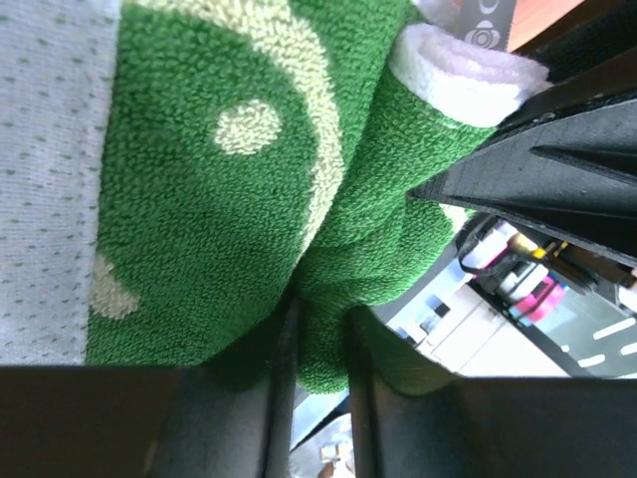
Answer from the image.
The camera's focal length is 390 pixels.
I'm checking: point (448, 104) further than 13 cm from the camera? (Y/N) N
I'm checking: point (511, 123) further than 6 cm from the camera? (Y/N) Y
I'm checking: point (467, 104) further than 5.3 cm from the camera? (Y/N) Y
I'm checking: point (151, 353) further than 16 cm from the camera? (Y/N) N
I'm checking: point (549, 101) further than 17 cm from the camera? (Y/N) N
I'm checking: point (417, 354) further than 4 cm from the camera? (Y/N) Y
